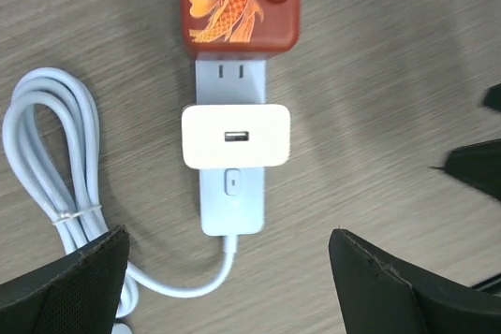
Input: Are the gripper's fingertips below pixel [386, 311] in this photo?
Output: no
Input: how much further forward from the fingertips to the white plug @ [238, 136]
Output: 5.8 centimetres
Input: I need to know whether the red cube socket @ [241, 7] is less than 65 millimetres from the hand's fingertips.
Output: no
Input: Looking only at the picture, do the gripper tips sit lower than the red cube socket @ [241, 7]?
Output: yes
